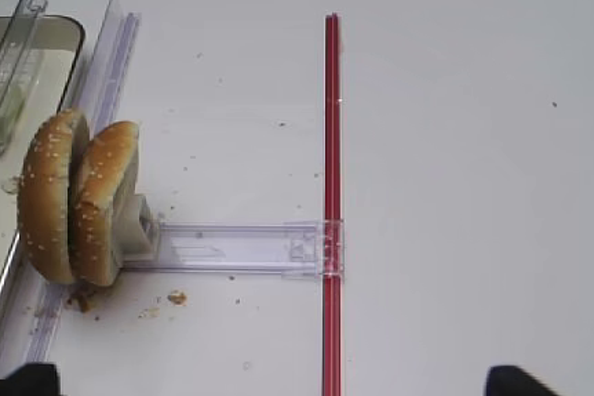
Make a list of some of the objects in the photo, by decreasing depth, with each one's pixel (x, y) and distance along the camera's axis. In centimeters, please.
- clear plastic rail: [299, 249], 41.0 cm
- sesame burger bun: [105, 180], 33.7 cm
- sesame burger bun: [57, 146], 33.0 cm

